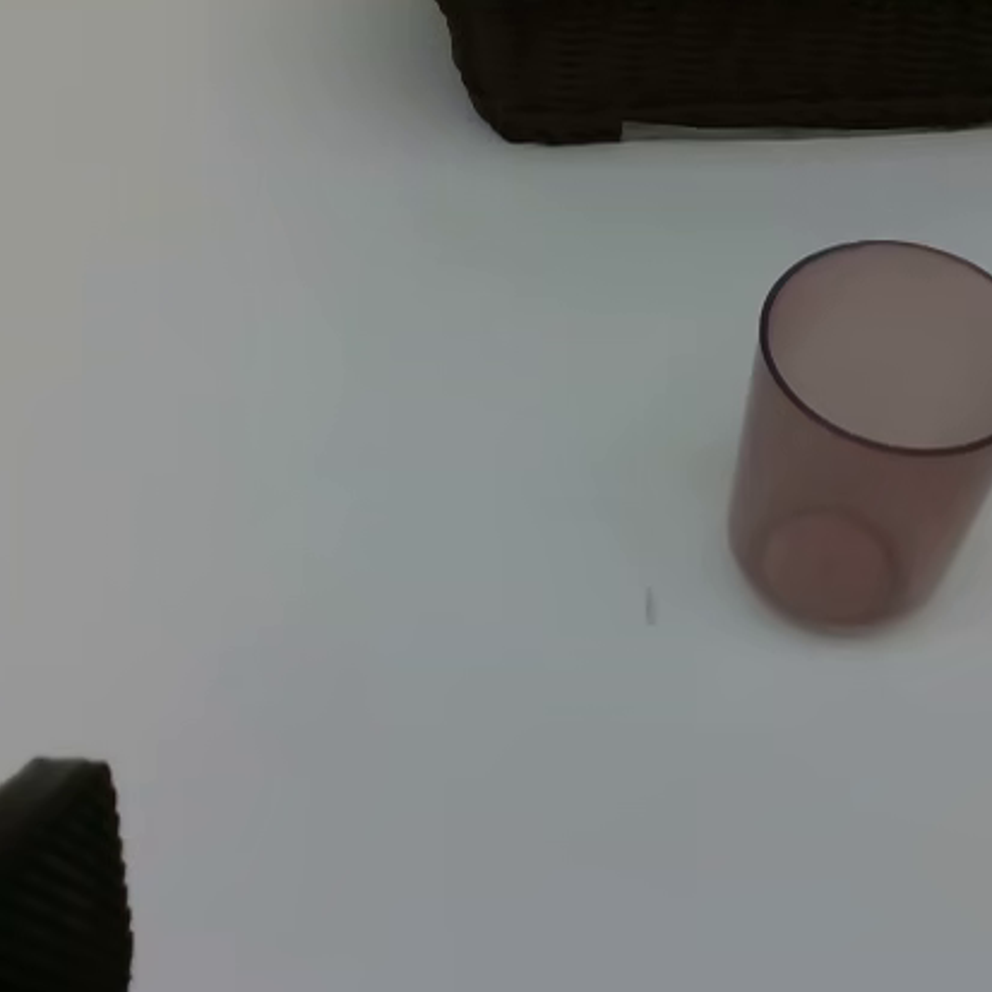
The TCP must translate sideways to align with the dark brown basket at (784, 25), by 0.08 metres right.
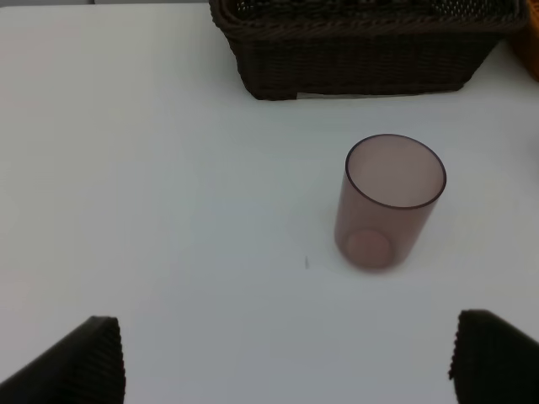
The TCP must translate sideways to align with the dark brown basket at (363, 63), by 0.09 metres right.
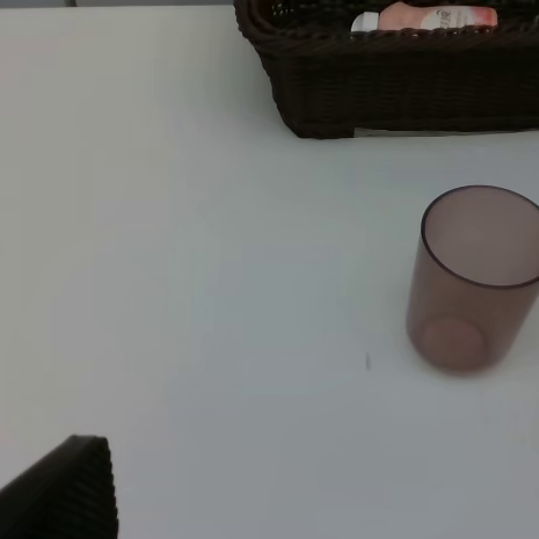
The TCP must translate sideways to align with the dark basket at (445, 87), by 0.09 metres right.
